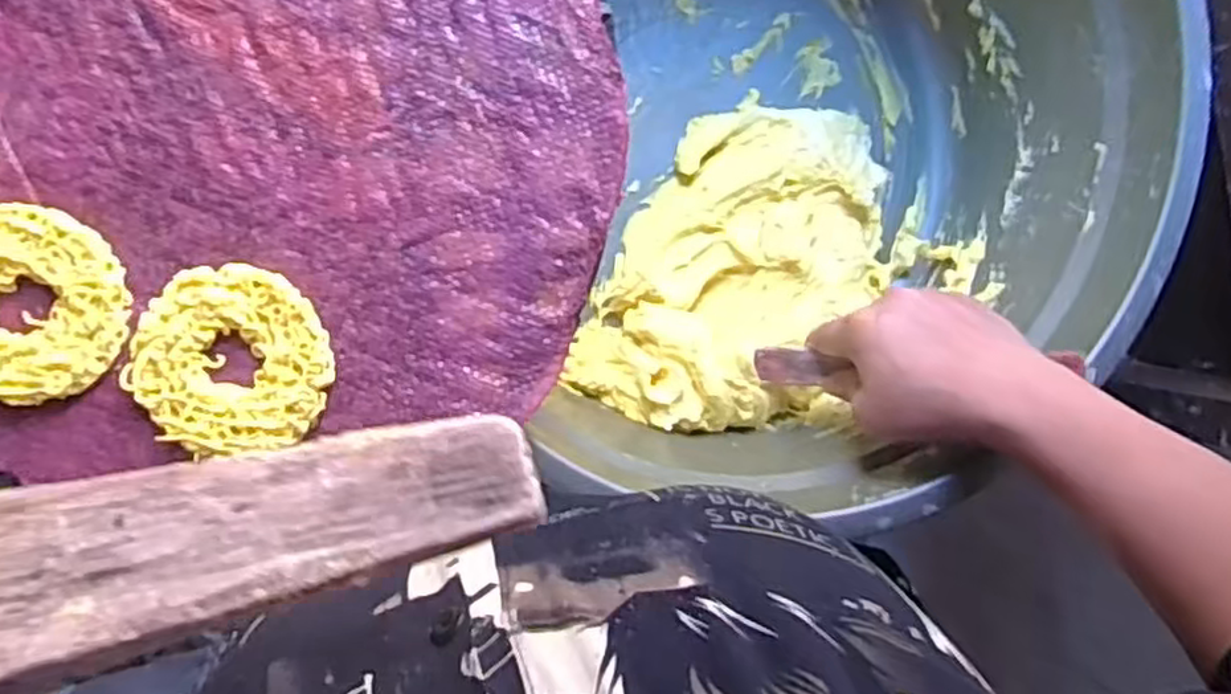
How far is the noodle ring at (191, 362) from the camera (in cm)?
36.1
